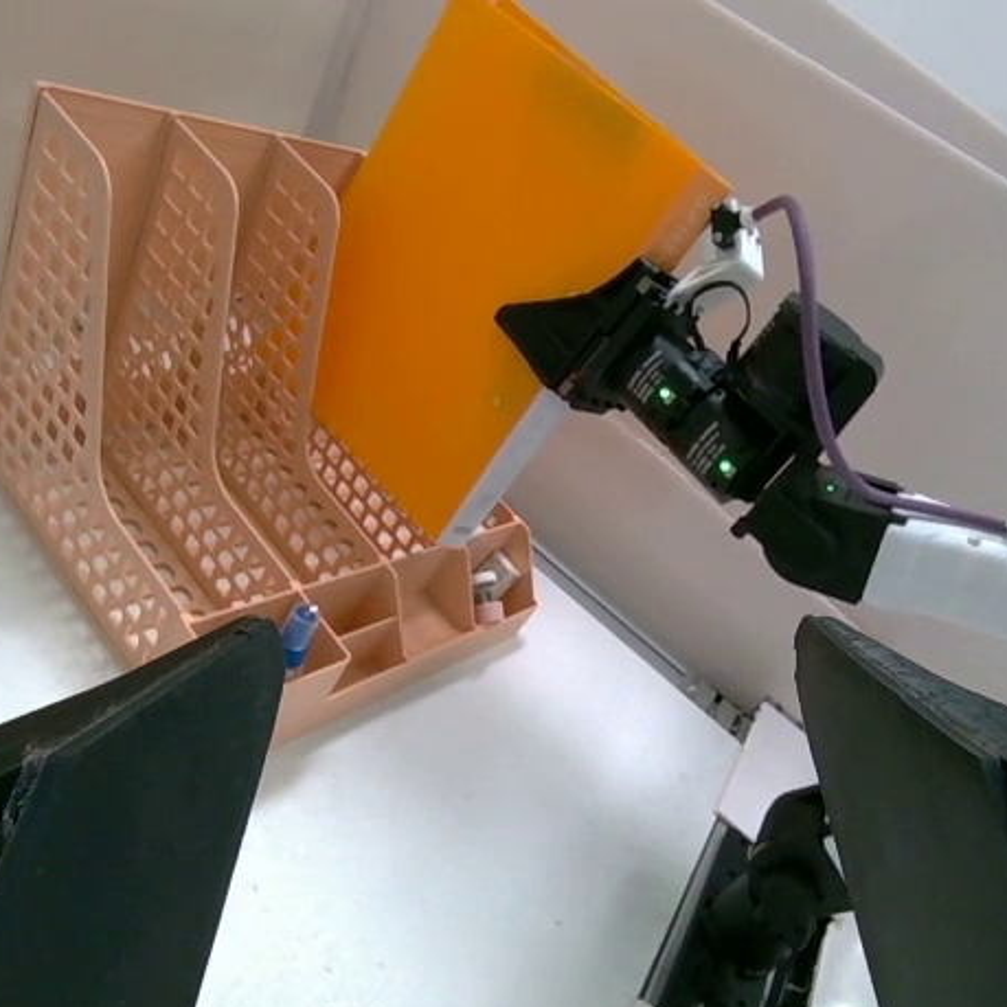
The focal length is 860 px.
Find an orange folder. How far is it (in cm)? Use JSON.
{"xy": [512, 180], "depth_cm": 55.7}
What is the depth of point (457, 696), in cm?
70.0
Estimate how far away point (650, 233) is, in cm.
51.3
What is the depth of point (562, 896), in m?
0.62
